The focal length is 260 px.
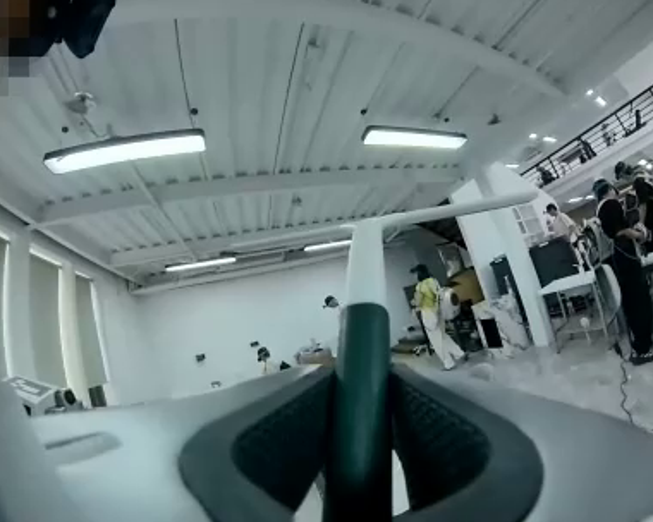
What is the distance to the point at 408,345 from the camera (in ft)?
17.634

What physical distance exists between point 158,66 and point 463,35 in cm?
219.0

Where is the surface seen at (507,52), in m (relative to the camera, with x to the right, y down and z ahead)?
(1.563, -1.848, 1.533)

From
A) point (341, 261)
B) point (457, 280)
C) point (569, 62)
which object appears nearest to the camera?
point (569, 62)

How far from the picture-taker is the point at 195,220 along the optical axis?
355.6cm

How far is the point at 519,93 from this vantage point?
209.0cm

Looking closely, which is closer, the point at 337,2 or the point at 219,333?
the point at 337,2

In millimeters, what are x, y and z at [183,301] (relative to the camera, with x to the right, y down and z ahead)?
(-2973, 859, 5143)

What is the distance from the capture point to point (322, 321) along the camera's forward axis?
551.6 cm

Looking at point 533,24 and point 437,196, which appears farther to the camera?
point 437,196

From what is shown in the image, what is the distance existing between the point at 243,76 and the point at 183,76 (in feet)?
1.367

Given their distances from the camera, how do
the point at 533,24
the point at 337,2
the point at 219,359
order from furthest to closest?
the point at 219,359 → the point at 533,24 → the point at 337,2

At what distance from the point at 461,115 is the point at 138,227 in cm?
441.0

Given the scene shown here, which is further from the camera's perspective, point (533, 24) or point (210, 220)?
point (210, 220)

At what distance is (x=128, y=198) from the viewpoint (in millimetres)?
2416

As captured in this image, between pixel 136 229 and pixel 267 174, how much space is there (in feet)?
6.978

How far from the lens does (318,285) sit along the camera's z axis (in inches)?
224.52

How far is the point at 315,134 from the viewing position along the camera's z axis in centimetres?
237.3

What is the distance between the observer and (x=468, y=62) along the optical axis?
1673mm

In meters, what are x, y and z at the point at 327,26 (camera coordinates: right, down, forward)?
(-0.040, -1.485, 1.287)

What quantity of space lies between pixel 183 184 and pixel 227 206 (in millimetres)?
846

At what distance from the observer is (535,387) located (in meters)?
1.967

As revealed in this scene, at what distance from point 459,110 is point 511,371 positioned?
123.30 inches
